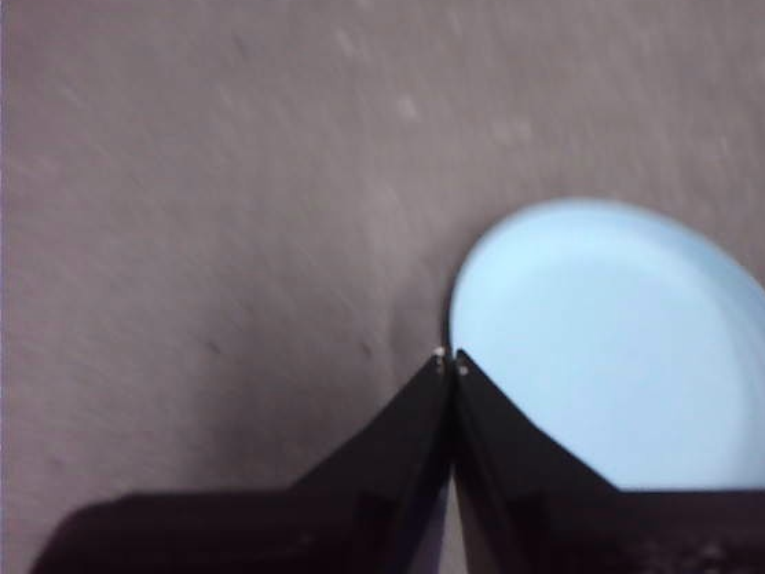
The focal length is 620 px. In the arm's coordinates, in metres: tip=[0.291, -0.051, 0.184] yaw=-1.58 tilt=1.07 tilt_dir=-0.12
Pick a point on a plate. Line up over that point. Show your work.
Plate: at (619, 326)
Spot straight below the gripper: (368, 568)
Offset right in the picture ≈ 0.132 m
Offset up in the picture ≈ 0.129 m
Picture right, in the arm's axes = (cos(yaw), sin(yaw)) = (cos(-1.58), sin(-1.58)) = (-0.009, -1.000)
Picture up, in the arm's axes = (-sin(yaw), cos(yaw)) = (1.000, -0.009)
Move = offset right · picture right + offset up · picture up = 0.132 · (-0.009, -1.000) + 0.129 · (1.000, -0.009) = (0.128, -0.133) m
Target = tip + move = (0.291, -0.051) + (0.128, -0.133) = (0.419, -0.184) m
Distance to move = √(0.128² + (-0.133)²) = 0.185 m
Lined up before the move (within 0.02 m)? 0.185 ≥ 0.02, so no
